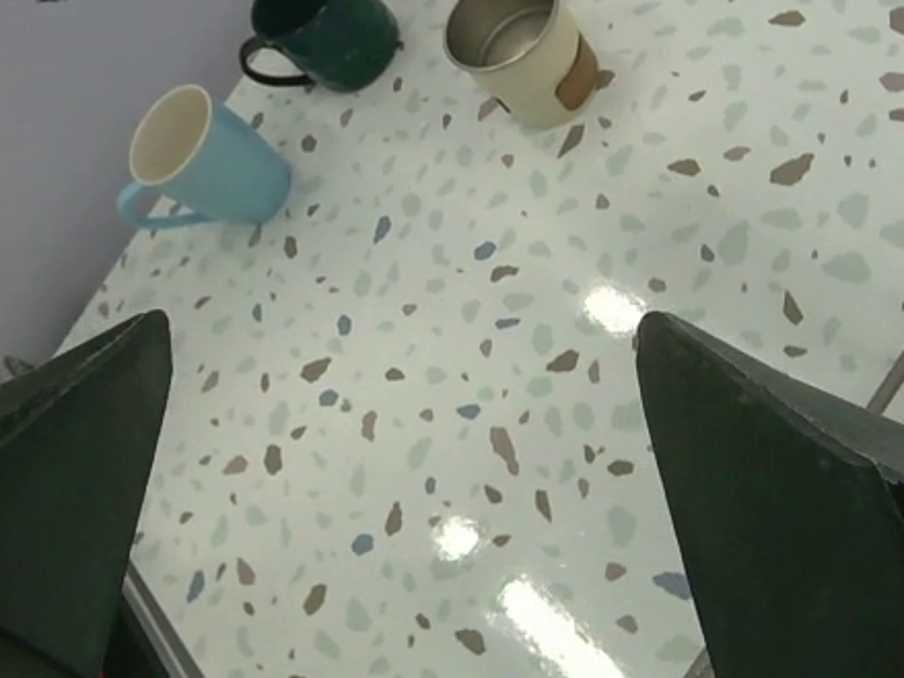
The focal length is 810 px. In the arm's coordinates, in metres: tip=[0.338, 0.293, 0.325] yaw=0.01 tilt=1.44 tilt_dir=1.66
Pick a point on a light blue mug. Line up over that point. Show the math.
Light blue mug: pixel (194, 151)
Going straight down, the gripper lands at: (760, 564)
Offset right in the picture ≈ -0.295 m
Offset up in the picture ≈ 0.279 m
Picture right, in the arm's axes = (cos(yaw), sin(yaw)) = (cos(0.01), sin(0.01)) = (1.000, 0.010)
Picture up, in the arm's axes = (-sin(yaw), cos(yaw)) = (-0.010, 1.000)
Move = offset right * picture right + offset up * picture up = -0.295 * (1.000, 0.010) + 0.279 * (-0.010, 1.000) = (-0.298, 0.276) m
New position = tip + move = (0.338, 0.293) + (-0.298, 0.276) = (0.040, 0.569) m
Length of the move = sqrt((-0.298)^2 + 0.276^2) = 0.406 m
Lined up before the move (within 0.02 m)? 0.406 >= 0.02, so no
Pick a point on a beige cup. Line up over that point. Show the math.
Beige cup: pixel (505, 7)
Going straight down, the gripper lands at: (760, 564)
Offset right in the picture ≈ -0.073 m
Offset up in the picture ≈ 0.334 m
Picture right, in the arm's axes = (cos(yaw), sin(yaw)) = (cos(0.01), sin(0.01)) = (1.000, 0.010)
Picture up, in the arm's axes = (-sin(yaw), cos(yaw)) = (-0.010, 1.000)
Move = offset right * picture right + offset up * picture up = -0.073 * (1.000, 0.010) + 0.334 * (-0.010, 1.000) = (-0.076, 0.333) m
New position = tip + move = (0.338, 0.293) + (-0.076, 0.333) = (0.262, 0.626) m
Length of the move = sqrt((-0.076)^2 + 0.333^2) = 0.342 m
Lined up before the move (within 0.02 m)? 0.342 >= 0.02, so no
